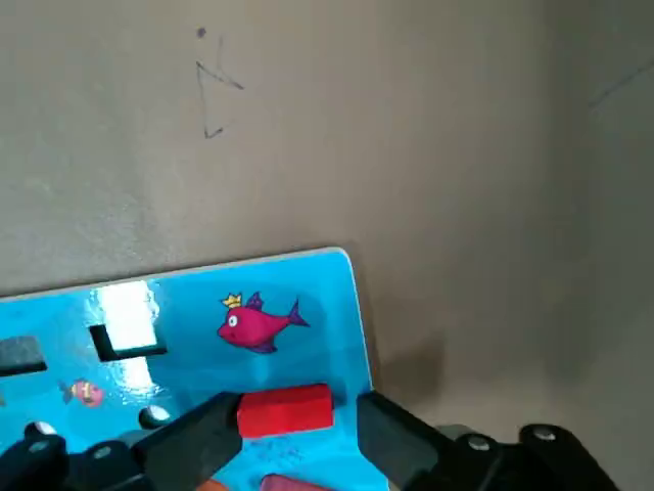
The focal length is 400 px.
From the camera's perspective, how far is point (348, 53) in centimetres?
11.6

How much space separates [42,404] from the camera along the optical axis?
0.147m

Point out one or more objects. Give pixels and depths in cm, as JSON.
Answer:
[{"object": "toy board", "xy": [297, 358], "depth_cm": 13.9}]

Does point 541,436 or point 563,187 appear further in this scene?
point 563,187

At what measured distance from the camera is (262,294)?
0.437 ft

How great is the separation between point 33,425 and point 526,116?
205mm

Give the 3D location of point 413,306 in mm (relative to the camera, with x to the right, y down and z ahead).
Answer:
(29, 20, 136)

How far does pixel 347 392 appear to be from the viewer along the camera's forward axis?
143 mm

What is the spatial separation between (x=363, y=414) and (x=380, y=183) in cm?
7.4

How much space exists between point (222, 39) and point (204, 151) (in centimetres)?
3.3

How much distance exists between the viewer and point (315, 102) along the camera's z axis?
0.120 m

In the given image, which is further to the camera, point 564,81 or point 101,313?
point 101,313

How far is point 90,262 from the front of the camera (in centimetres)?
13.5

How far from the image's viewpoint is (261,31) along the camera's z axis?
0.116 metres

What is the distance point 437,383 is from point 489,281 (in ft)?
0.137

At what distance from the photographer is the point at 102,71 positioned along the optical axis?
12.0cm

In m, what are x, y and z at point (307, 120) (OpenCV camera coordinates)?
(-0.007, -0.039, 0.121)
